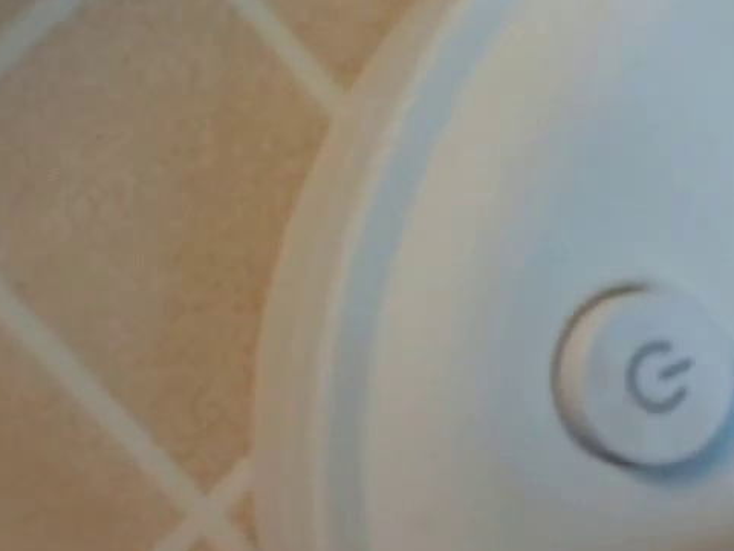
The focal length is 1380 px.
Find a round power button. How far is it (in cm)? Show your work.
Pixel: (644, 375)
Opposite edges: (646, 288), (646, 467)
Size in the image = 467 - 288 = 179 px
Actual size ≈ 1.5 cm
Depth = focal length * actual size / size in the image = 1380 * 1.5 / 179 = 11.6 cm
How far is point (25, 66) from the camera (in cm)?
13.4
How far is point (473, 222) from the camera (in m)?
0.118
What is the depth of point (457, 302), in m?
0.117
